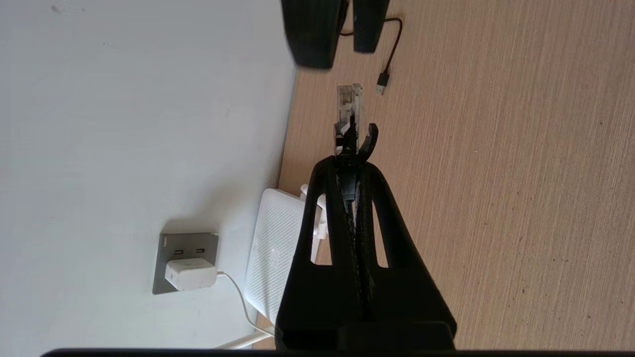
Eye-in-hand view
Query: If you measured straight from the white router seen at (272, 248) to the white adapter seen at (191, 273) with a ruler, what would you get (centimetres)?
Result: 12.3 centimetres
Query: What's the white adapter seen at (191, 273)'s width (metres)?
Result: 0.044 metres
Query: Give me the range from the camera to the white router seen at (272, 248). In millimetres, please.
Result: 505 millimetres
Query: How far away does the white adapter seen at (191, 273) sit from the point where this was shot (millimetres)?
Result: 443 millimetres
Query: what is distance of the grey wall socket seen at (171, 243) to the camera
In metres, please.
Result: 0.455 metres
